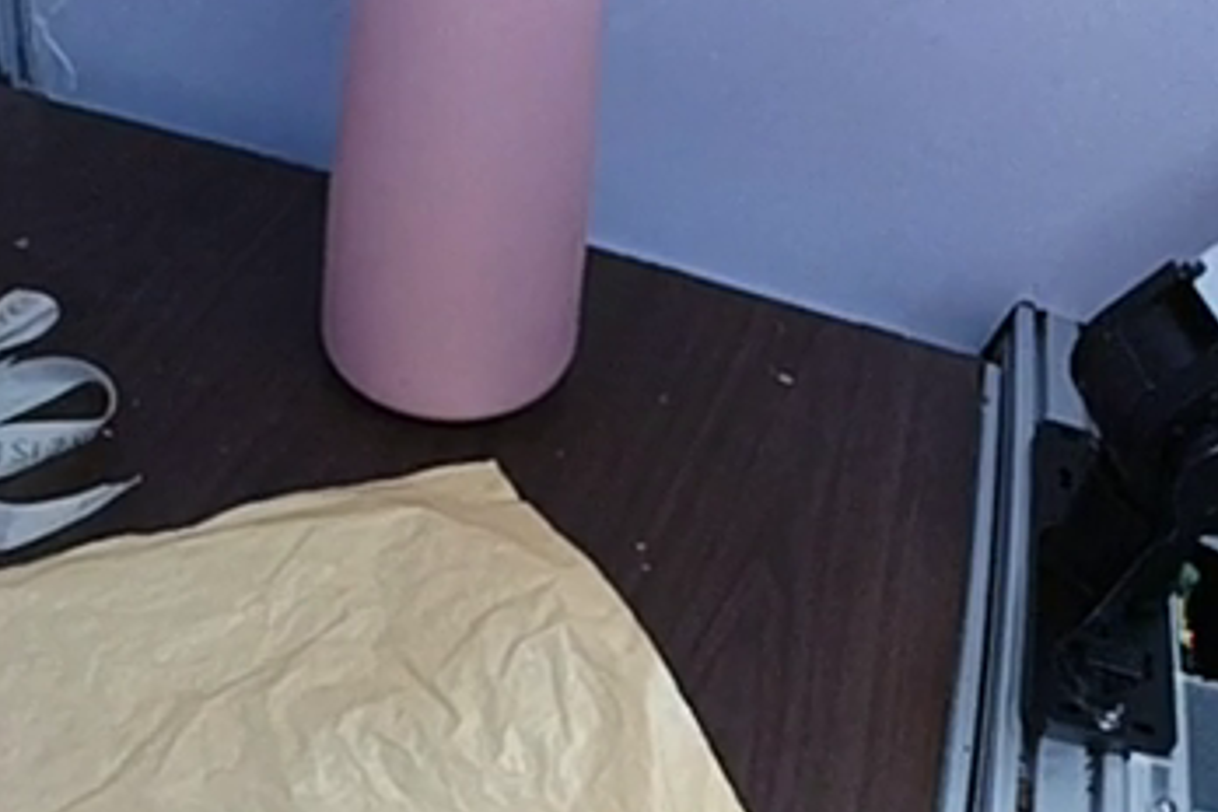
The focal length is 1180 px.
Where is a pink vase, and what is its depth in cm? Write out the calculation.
Location: (467, 106)
Edge pixels: (343, 93), (594, 116)
Size in the image = sqrt((594 - 343)**2 + (116 - 93)**2) = 252 px
Real size ~ 10.2 cm
Distance = focal length * real size / size in the image = 1180 * 10.2 / 252 = 47.8 cm
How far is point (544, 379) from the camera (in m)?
0.543
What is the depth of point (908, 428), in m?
0.587
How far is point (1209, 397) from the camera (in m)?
0.397
